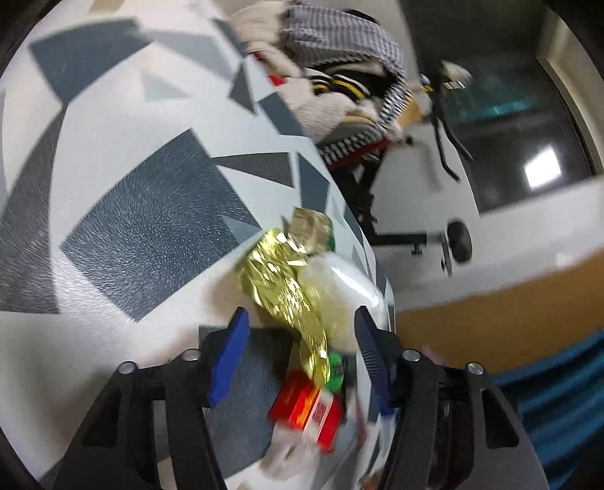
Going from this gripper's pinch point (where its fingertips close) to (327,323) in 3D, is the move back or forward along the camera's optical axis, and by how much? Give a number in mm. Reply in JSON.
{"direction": "forward", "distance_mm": 64}

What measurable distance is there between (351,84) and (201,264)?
2.001 feet

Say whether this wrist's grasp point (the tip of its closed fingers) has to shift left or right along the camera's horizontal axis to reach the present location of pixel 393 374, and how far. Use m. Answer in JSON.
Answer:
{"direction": "right", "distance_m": 0.034}

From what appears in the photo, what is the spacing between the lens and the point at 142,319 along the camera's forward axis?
107 millimetres

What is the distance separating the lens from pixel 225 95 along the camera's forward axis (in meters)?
0.22

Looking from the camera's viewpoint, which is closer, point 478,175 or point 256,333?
point 256,333

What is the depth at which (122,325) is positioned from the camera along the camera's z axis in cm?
9.5

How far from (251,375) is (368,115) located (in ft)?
1.96

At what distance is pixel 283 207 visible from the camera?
26.7cm

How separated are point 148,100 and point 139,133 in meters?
0.04

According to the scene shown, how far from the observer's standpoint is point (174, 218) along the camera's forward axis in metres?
0.14

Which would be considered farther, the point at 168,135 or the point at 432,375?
the point at 168,135

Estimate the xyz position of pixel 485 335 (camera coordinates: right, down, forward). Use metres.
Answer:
(0.590, 0.269, 0.528)

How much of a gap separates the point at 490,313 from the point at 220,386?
78.3cm

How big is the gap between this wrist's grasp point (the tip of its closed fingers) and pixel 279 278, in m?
0.05

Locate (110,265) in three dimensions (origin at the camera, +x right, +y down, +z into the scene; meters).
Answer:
(-0.106, 0.008, 0.097)

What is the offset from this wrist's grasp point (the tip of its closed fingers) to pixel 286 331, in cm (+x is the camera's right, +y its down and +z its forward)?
(-1.3, 4.3, 8.4)

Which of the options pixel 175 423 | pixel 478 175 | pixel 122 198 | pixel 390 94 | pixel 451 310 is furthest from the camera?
pixel 478 175

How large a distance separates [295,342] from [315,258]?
9.0 centimetres

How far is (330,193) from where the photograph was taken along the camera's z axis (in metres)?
0.41

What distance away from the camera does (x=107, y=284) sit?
93 millimetres

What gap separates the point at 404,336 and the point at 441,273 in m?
0.61

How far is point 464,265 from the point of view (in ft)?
3.35

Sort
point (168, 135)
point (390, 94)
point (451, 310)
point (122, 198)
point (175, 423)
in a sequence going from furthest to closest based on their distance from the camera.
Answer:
point (451, 310) > point (390, 94) > point (168, 135) > point (122, 198) > point (175, 423)

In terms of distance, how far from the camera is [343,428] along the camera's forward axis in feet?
0.81

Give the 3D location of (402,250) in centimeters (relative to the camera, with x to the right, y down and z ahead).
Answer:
(56.2, -0.4, 119.4)

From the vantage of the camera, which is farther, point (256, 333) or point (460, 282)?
point (460, 282)
